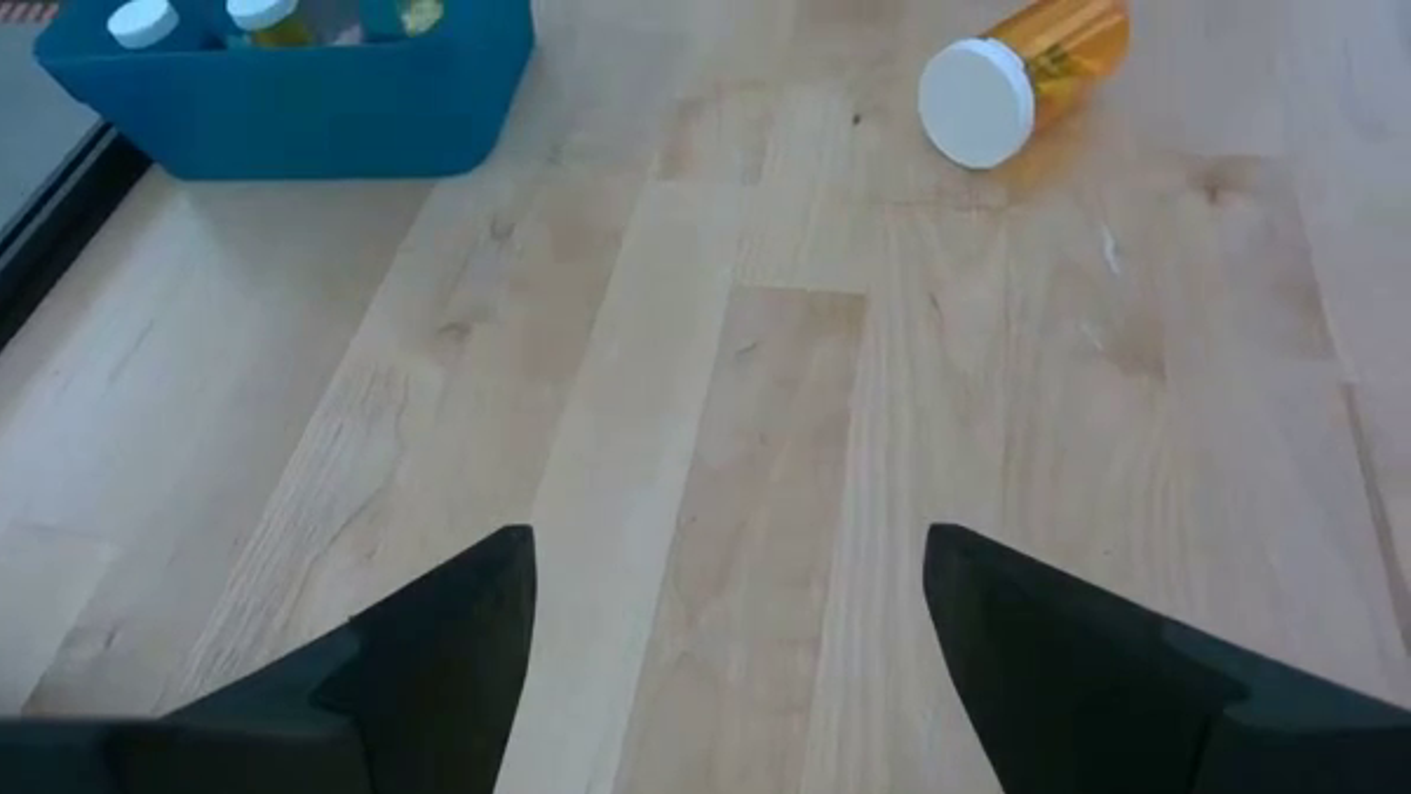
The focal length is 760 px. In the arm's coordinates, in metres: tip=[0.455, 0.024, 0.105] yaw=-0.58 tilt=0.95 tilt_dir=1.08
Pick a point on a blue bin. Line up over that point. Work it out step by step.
Blue bin: pixel (369, 109)
Spot straight below the gripper: (758, 731)
Error right in the picture ≈ -0.136 m
Error up in the picture ≈ 0.229 m
Picture right, in the arm's axes = (cos(yaw), sin(yaw)) = (cos(-0.58), sin(-0.58)) = (0.836, -0.548)
Picture up, in the arm's axes = (-sin(yaw), cos(yaw)) = (0.548, 0.836)
Move = error right × picture right + error up × picture up = -0.136 × (0.836, -0.548) + 0.229 × (0.548, 0.836) = (0.012, 0.266) m
Target = tip + move = (0.455, 0.024) + (0.012, 0.266) = (0.467, 0.290) m
Length of the move = √(0.012² + 0.266²) = 0.266 m
Lined up before moving (within 0.02 m)? 0.266 ≥ 0.02, so no
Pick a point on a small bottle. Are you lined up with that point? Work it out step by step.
Small bottle: pixel (1006, 81)
Spot straight below the gripper: (758, 731)
Error right in the picture ≈ 0.099 m
Error up in the picture ≈ 0.193 m
Picture right, in the arm's axes = (cos(yaw), sin(yaw)) = (cos(-0.58), sin(-0.58)) = (0.836, -0.548)
Picture up, in the arm's axes = (-sin(yaw), cos(yaw)) = (0.548, 0.836)
Move = error right × picture right + error up × picture up = 0.099 × (0.836, -0.548) + 0.193 × (0.548, 0.836) = (0.189, 0.107) m
Target = tip + move = (0.455, 0.024) + (0.189, 0.107) = (0.644, 0.131) m
Length of the move = √(0.189² + 0.107²) = 0.217 m
Lined up (within 0.02 m)? 0.217 ≥ 0.02, so no
